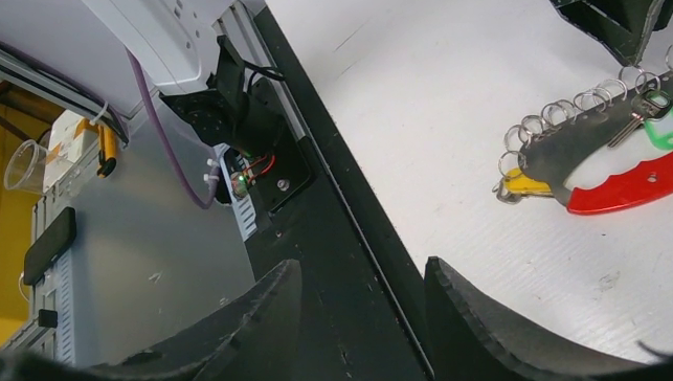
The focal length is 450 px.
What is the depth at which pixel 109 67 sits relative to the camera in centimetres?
74.4

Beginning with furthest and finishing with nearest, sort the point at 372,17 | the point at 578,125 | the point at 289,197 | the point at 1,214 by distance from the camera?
the point at 1,214
the point at 372,17
the point at 289,197
the point at 578,125

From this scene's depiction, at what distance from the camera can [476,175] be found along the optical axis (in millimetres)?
387

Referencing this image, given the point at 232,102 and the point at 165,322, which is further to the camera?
the point at 165,322

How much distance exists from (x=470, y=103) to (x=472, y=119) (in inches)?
0.73

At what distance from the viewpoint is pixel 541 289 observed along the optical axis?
0.32m

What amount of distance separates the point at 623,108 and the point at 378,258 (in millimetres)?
235

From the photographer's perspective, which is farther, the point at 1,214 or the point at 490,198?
the point at 1,214

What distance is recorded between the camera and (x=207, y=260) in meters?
0.56

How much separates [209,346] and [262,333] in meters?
0.01

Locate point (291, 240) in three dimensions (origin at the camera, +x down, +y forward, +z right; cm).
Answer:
(5.3, 48.4, -4.7)

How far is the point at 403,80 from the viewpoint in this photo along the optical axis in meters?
0.48

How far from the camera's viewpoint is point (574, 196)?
330 millimetres

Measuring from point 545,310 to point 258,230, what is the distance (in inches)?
12.53

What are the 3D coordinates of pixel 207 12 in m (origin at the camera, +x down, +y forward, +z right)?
(-0.286, 0.751, -0.205)

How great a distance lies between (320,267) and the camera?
0.45 metres

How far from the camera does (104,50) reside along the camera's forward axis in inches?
28.52

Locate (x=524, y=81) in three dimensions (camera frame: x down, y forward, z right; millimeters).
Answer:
(-97, 394, 167)

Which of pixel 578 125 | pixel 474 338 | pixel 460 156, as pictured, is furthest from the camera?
pixel 460 156

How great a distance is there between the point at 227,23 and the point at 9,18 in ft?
0.96

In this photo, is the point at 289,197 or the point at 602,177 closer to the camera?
the point at 602,177

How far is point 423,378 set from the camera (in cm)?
35.1

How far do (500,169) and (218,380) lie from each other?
0.35 m
